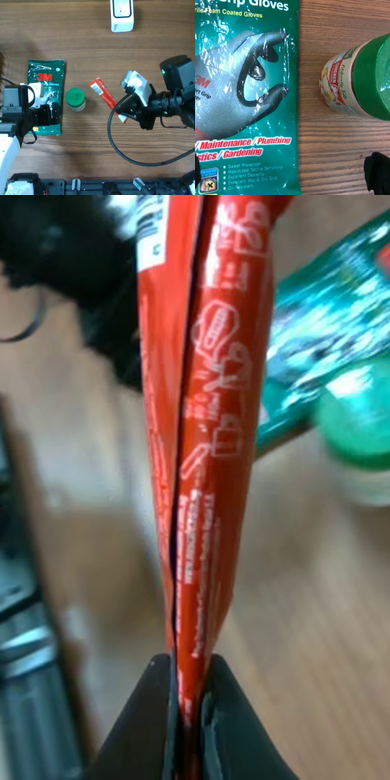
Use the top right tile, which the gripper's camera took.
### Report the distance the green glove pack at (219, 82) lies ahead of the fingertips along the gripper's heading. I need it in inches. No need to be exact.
3 in

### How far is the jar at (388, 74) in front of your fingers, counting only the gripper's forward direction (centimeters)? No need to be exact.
4 cm

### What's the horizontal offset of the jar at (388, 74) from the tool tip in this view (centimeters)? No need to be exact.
7 cm right

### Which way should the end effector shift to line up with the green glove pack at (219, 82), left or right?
left

